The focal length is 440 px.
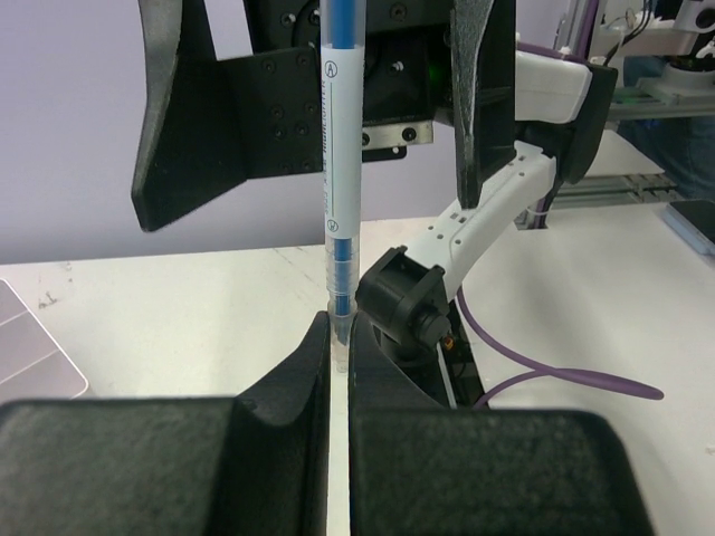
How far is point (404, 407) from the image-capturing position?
71 mm

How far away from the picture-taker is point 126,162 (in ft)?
2.082

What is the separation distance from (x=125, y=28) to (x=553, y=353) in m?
0.655

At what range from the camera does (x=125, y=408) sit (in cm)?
3.7

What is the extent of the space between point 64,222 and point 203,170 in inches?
26.94

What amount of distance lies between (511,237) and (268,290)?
15.28 inches

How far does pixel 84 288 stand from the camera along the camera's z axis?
0.633 metres

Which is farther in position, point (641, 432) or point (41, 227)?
point (41, 227)

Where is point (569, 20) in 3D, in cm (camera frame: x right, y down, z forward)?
(25.4, -31.1, 53.5)

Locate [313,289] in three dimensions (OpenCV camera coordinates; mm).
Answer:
(-72, 26, 620)

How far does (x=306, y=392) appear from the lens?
8.3cm

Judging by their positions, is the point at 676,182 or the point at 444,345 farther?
the point at 676,182

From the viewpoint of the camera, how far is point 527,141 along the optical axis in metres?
0.479

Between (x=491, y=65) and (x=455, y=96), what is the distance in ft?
0.171

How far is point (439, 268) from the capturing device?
0.410 metres

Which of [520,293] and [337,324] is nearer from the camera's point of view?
[337,324]

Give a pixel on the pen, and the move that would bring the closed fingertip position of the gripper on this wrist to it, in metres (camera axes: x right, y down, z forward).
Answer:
[339, 168], offset (0.002, -0.050, -0.042)

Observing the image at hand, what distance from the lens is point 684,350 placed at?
20.53 inches
